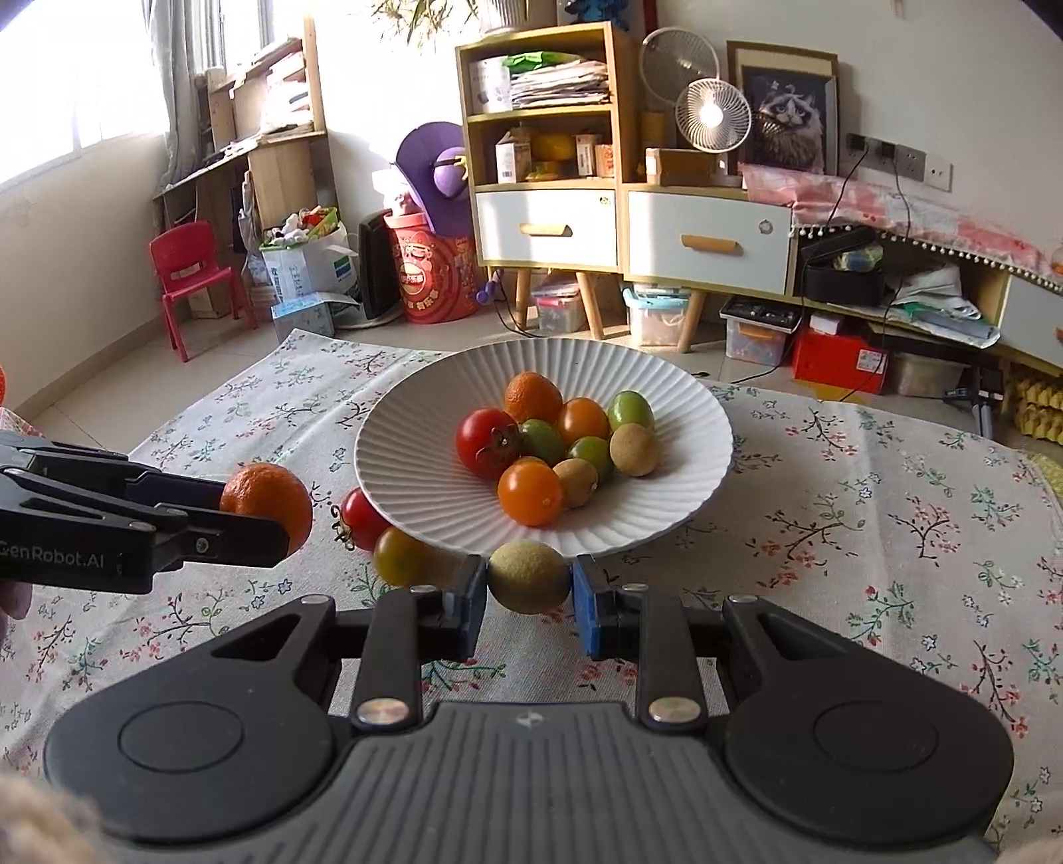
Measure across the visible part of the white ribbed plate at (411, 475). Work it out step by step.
True size ~ 20.0 cm
Opposite edges: (356, 438), (730, 456)
Size in the image = sqrt((730 - 356)**2 + (456 - 438)**2) = 374 px
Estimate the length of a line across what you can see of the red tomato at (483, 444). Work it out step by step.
True size ~ 3.6 cm
Opposite edges: (465, 465), (510, 417)
Size in the image = sqrt((510 - 465)**2 + (465 - 417)**2) = 66 px
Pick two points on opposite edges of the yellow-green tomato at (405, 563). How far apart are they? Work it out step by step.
True size ~ 2.6 cm
Opposite edges: (375, 546), (422, 573)
Size in the image = sqrt((422 - 375)**2 + (573 - 546)**2) = 54 px
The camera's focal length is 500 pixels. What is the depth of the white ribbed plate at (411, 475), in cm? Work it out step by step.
Distance from the camera = focal length * true size / size in the image = 500 * 20.0 / 374 = 26.7 cm
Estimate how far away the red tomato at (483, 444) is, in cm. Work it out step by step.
Distance from the camera = focal length * true size / size in the image = 500 * 3.6 / 66 = 27.3 cm
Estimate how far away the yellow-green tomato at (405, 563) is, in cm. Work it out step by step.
Distance from the camera = focal length * true size / size in the image = 500 * 2.6 / 54 = 24.1 cm
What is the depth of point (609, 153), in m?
1.000
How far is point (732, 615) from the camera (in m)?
0.084
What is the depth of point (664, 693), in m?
0.060
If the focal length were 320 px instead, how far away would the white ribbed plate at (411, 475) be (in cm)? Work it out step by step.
Distance from the camera = focal length * true size / size in the image = 320 * 20.0 / 374 = 17.1 cm
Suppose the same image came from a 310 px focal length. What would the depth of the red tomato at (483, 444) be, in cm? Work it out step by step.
Distance from the camera = focal length * true size / size in the image = 310 * 3.6 / 66 = 16.9 cm
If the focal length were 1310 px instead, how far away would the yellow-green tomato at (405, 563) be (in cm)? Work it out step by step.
Distance from the camera = focal length * true size / size in the image = 1310 * 2.6 / 54 = 63.1 cm
